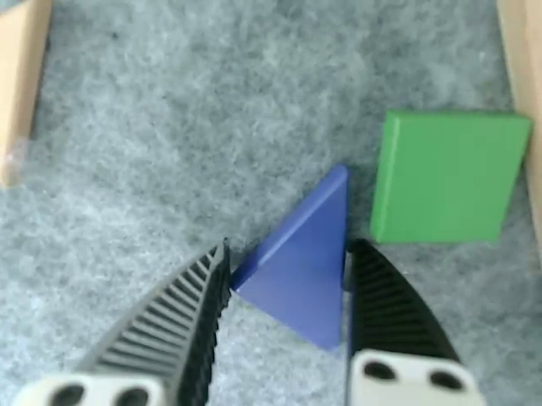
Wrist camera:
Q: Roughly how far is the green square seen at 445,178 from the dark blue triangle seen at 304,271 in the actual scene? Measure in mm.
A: Around 47 mm
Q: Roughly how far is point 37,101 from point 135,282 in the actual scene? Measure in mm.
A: Around 61 mm
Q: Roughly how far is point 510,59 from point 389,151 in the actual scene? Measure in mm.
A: Around 38 mm
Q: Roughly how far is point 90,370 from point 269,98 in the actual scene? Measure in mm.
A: Around 77 mm
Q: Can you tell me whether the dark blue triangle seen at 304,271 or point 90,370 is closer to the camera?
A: Point 90,370
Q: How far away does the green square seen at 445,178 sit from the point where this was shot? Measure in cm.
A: Around 10.3 cm
